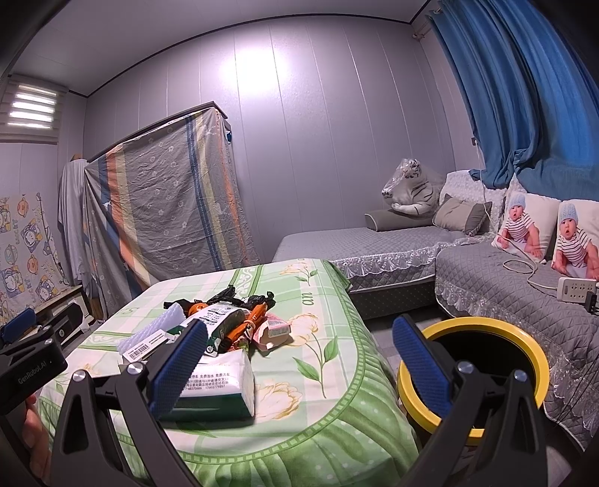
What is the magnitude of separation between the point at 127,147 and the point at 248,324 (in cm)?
200.9

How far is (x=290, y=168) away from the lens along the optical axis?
6.578 feet

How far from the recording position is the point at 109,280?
5.351 feet

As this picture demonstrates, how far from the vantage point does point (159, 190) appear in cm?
149.5

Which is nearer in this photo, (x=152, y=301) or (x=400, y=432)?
(x=400, y=432)

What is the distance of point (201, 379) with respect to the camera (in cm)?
21.3

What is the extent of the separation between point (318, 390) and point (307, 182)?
1.973 m

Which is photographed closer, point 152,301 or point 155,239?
point 152,301

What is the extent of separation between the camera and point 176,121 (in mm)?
1373

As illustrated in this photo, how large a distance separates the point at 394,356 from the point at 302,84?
236.5 cm

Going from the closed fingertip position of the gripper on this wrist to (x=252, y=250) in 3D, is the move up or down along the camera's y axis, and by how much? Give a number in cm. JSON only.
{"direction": "up", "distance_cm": 7.4}

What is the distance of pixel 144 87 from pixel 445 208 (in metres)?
3.435

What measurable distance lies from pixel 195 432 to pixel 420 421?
269 mm

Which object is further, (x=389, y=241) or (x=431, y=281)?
(x=389, y=241)

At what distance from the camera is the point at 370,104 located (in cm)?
185.2

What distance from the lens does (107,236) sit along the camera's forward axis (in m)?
1.540

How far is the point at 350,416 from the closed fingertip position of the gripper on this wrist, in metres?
0.171

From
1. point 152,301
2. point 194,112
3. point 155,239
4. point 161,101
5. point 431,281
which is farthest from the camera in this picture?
point 161,101

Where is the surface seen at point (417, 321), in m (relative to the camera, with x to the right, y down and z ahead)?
(0.716, 0.402, 1.231)

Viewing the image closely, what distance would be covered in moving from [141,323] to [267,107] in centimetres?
210.1

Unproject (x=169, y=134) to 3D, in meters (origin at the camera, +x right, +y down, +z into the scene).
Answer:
(-1.011, -0.938, 1.394)

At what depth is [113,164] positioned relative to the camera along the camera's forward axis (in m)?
1.410

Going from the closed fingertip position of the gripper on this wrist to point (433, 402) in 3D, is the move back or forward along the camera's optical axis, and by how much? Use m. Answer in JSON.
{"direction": "back", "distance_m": 0.066}

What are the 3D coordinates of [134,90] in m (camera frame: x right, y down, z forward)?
(-1.997, -1.988, 1.679)

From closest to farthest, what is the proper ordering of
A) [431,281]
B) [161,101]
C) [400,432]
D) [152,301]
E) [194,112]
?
[400,432]
[152,301]
[431,281]
[194,112]
[161,101]

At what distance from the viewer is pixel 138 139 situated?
138.2 centimetres

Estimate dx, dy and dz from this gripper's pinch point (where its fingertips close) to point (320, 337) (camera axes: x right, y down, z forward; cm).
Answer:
(3.3, 10.0, 23.6)
